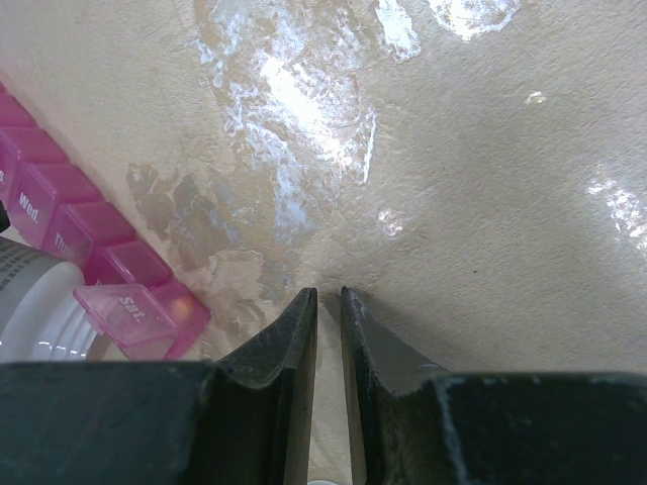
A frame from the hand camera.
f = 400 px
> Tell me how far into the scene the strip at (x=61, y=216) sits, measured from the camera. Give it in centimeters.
Approximately 18.1 cm.
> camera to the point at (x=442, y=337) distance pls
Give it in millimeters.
Its depth is about 140 mm.
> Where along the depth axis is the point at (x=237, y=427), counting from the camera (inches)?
The depth is 1.8 in.
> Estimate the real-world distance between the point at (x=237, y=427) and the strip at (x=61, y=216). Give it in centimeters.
I'd say 18.0 cm.
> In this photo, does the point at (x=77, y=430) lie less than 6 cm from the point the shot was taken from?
Yep.
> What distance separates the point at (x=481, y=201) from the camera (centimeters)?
That's 12.4 cm.
